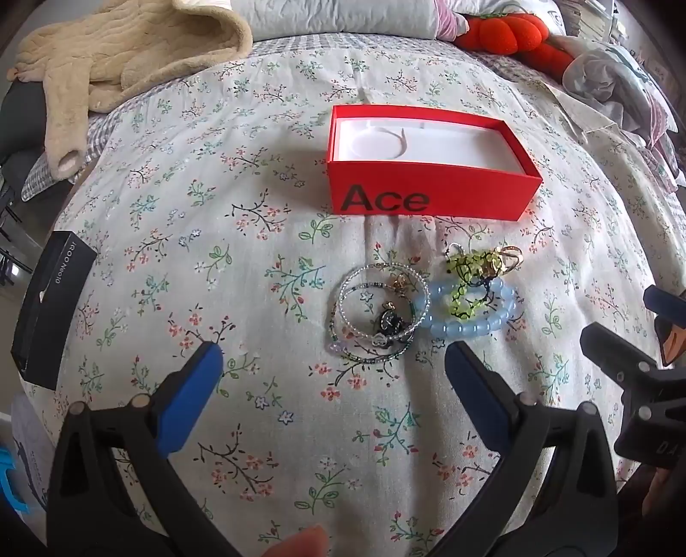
Tell me how far into the scene the red box near <428, 193> sits, measured from the camera.
18.9 centimetres.
How much distance separates the camera from the floral-quilted bed near <257, 266>?
20.3 centimetres.
Say whether the point at <367, 277> is located less than 26 centimetres from the camera that shot this. Answer yes or no.
Yes.
Which is the far one, the point at <289, 154> or the point at <421, 85>?
The point at <421, 85>.
